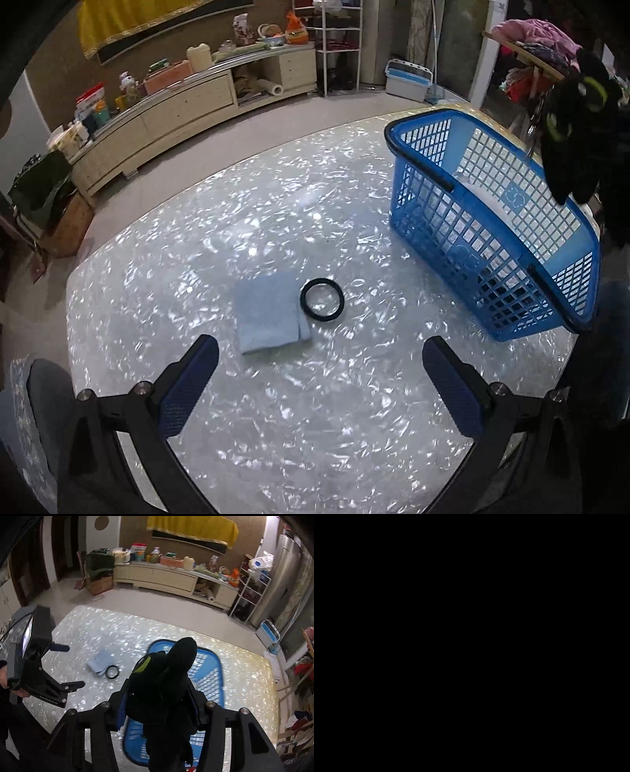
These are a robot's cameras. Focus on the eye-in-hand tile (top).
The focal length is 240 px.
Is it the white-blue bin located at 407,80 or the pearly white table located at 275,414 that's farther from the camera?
The white-blue bin, it's more distant.
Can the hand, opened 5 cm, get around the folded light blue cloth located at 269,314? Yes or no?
no
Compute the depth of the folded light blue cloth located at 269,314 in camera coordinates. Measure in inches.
9.6 in or so.
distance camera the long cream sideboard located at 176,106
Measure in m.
That's 0.965 m.
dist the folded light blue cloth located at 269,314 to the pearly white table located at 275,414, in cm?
About 10.5 cm.
